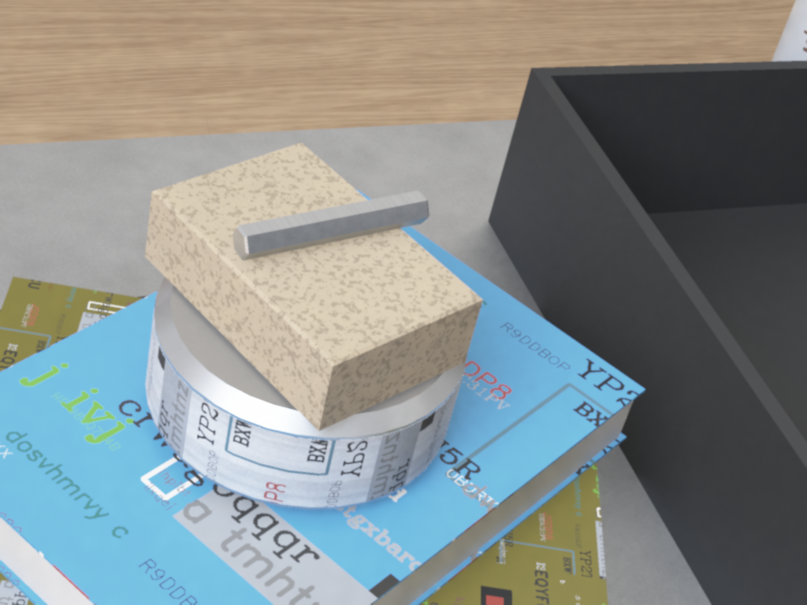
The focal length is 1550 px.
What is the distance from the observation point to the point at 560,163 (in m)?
0.577

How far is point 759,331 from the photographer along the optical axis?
614mm

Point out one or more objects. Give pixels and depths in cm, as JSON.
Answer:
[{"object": "box", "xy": [314, 298], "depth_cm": 38.2}]

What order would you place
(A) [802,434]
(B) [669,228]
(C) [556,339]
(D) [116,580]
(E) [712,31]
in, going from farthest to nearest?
(E) [712,31] → (B) [669,228] → (A) [802,434] → (C) [556,339] → (D) [116,580]

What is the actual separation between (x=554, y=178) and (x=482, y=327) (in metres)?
0.122

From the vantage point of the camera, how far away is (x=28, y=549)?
0.389 metres

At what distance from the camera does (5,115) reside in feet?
6.637

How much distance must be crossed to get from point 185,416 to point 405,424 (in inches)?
2.23

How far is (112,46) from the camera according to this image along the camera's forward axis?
2.195m

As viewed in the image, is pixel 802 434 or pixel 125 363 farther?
pixel 802 434

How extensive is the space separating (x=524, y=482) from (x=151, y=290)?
19.5 centimetres

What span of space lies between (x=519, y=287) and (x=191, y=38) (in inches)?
67.66

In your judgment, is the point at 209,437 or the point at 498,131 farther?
the point at 498,131

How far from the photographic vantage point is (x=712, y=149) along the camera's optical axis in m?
0.648

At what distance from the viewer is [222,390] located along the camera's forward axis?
38.7 centimetres

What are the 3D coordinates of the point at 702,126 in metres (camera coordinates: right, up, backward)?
(0.123, 0.072, -0.637)

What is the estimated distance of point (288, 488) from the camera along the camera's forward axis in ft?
1.302

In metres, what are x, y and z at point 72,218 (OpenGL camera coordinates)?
(-0.126, 0.032, -0.591)
